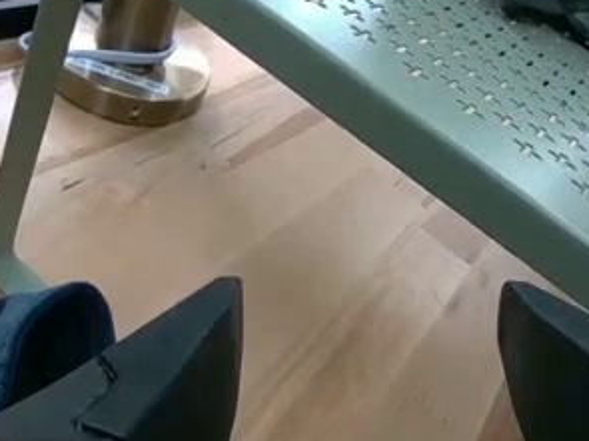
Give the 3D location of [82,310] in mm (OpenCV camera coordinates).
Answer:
(-63, 27, 194)

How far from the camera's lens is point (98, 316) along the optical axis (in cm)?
19.5

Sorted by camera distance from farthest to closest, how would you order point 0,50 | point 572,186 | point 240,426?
point 0,50 → point 240,426 → point 572,186

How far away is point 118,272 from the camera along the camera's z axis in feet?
0.918

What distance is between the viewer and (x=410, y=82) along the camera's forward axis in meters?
0.152

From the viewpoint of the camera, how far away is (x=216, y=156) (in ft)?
1.194

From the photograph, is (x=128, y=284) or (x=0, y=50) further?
(x=0, y=50)

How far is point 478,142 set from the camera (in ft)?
0.471

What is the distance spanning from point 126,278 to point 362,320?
0.371 feet

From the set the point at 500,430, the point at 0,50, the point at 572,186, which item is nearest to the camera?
the point at 572,186

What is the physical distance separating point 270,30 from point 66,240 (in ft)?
0.550

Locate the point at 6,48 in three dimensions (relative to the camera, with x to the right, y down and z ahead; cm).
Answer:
(-15.7, -9.4, 35.6)

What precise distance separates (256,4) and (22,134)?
4.18 inches

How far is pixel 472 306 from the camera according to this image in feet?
1.166

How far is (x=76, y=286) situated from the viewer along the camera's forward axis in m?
0.193

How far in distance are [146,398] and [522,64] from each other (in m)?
0.168

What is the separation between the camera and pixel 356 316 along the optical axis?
0.316 meters

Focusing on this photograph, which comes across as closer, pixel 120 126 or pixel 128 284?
pixel 128 284

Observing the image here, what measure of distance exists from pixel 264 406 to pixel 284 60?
155 mm

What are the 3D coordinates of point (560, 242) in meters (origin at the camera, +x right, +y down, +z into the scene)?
(0.056, 0.005, 0.134)

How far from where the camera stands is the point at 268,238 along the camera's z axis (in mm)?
333

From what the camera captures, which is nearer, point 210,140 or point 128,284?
point 128,284
